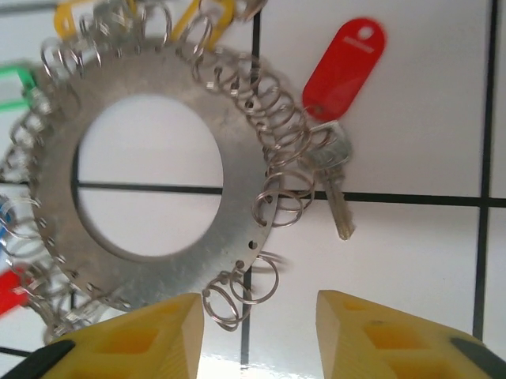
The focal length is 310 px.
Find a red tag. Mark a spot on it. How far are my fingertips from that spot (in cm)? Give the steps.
Where the fingertips would meet: at (259, 307), depth ≈ 9.3 cm
Red tag: at (356, 49), depth ≈ 13.7 cm
Forward = object depth − fingertip depth = 13.7 − 9.3 = 4.4 cm
Right of the fingertips ≈ 4.4 cm
Down from the fingertips ≈ -9.8 cm
Total distance = √(forward² + right² + down²) = √(4.4² + 4.4² + (-9.8)²) = 11.6 cm
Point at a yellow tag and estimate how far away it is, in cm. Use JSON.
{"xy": [178, 33], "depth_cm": 15.8}
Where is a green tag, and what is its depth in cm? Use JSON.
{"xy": [24, 74], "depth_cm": 17.5}
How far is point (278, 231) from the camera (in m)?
0.148
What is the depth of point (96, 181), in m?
0.169
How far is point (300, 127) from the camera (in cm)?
14.5
